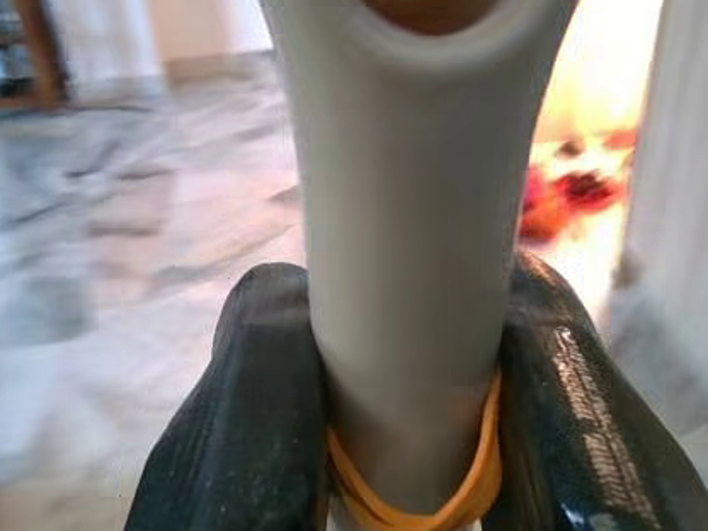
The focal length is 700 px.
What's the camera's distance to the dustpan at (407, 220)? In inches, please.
About 2.3 in.
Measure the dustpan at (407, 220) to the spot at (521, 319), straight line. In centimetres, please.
About 2.1 cm.
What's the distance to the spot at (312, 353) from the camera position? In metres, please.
About 0.070 m.
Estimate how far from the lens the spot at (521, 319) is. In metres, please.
About 0.073 m.
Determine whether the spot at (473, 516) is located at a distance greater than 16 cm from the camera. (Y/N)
N.
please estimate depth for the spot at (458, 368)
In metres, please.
About 0.069 m.
